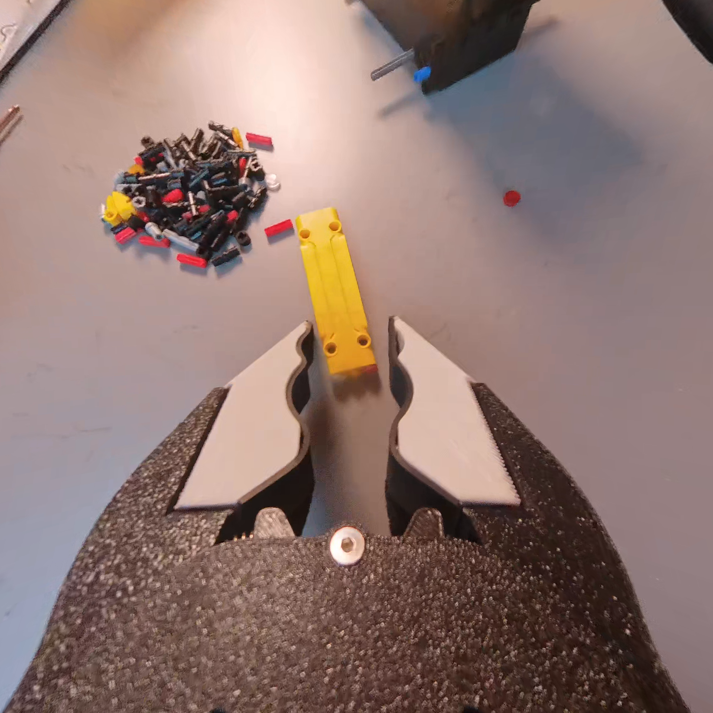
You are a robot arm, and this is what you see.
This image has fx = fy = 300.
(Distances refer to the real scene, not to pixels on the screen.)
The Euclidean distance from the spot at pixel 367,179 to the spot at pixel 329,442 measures 15 cm.
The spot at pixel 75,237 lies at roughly 17 cm from the camera.
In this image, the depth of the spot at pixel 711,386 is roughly 14 cm.
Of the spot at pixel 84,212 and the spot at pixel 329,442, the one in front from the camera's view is the spot at pixel 329,442.
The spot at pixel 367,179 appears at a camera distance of 17 cm.
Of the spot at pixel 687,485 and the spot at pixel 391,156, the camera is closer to the spot at pixel 687,485.
